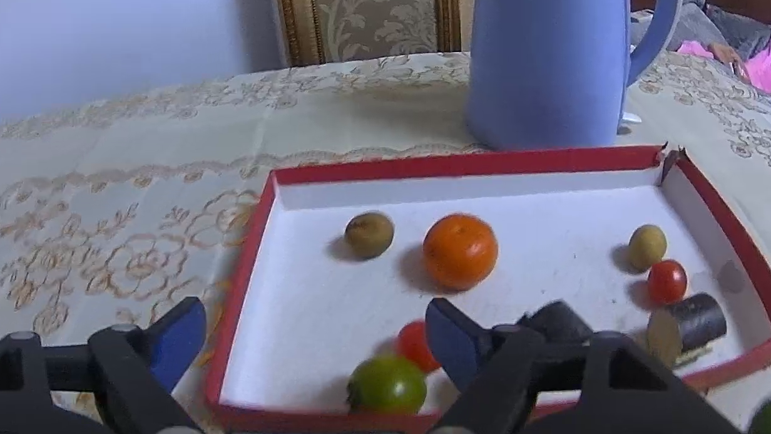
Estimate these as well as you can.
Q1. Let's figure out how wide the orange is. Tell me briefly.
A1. About 43 mm across.

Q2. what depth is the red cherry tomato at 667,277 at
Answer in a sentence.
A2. The camera is 209 mm from the red cherry tomato at 667,277.

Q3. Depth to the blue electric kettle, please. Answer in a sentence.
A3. I'd estimate 323 mm.

